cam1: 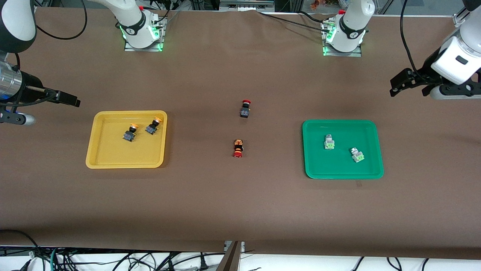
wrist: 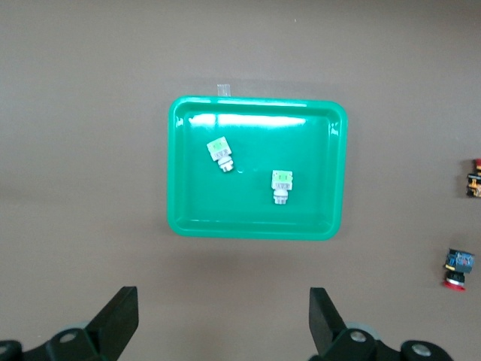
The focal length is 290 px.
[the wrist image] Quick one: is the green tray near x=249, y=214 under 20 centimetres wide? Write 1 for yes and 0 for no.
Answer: 0
